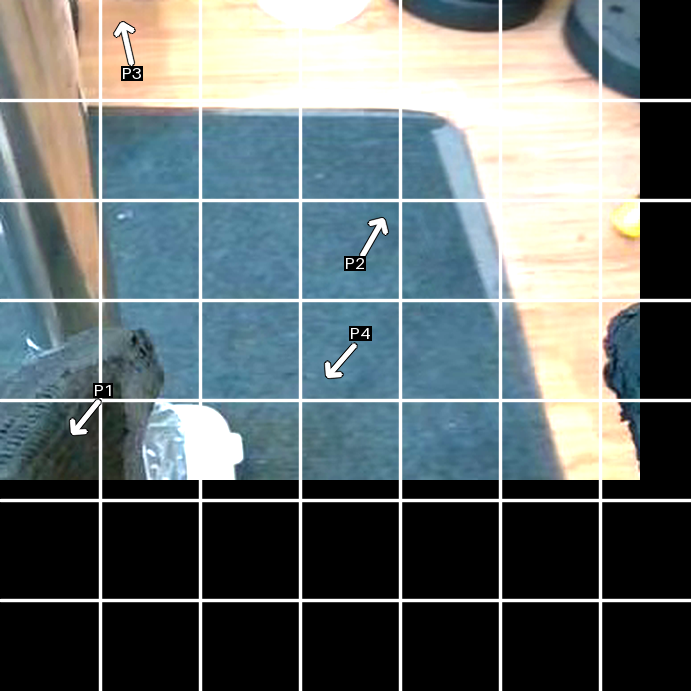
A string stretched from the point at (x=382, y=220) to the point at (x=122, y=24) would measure 37.0 centimeters.
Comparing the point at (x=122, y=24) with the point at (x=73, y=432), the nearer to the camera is the point at (x=73, y=432).
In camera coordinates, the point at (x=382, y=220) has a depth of 60.3 centimeters.
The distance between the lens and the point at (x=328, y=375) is 50.0 centimeters.
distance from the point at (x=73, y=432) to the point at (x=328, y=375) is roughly 43.4 centimeters
